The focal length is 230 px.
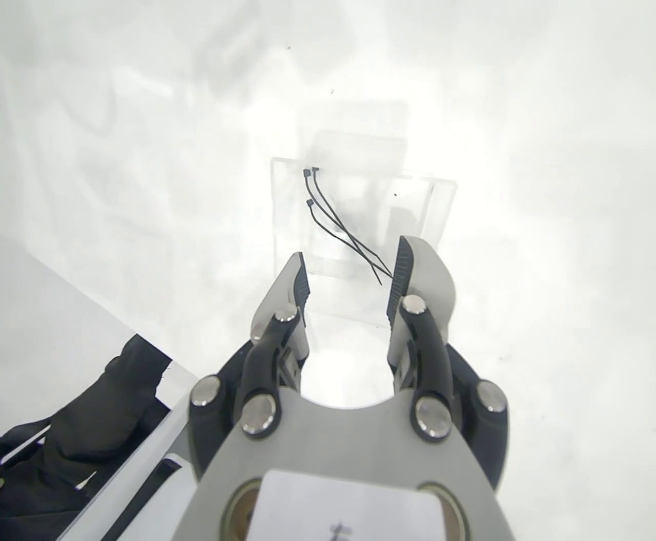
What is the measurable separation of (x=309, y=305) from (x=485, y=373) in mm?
158

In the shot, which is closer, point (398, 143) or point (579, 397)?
point (398, 143)

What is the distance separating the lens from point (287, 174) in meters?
0.157

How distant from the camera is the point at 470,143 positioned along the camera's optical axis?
5.15 inches

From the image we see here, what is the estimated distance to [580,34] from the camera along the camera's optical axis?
106 mm

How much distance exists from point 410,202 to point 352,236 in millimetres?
46

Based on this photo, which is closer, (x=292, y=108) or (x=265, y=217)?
(x=292, y=108)

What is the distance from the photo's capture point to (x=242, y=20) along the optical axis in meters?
0.128

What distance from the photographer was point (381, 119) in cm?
13.4

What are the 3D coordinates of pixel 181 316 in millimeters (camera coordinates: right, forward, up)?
(-172, 236, -66)

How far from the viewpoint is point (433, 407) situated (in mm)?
57

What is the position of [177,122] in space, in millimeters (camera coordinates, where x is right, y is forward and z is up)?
(-117, 157, 90)

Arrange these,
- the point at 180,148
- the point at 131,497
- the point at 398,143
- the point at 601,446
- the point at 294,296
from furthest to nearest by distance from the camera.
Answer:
the point at 131,497 > the point at 601,446 > the point at 180,148 > the point at 398,143 > the point at 294,296

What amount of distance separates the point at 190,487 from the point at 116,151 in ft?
1.371

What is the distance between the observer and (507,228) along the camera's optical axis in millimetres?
145

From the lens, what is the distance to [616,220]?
5.22 inches

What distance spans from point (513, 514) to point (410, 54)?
44.7 centimetres

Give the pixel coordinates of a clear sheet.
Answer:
[425, 214]
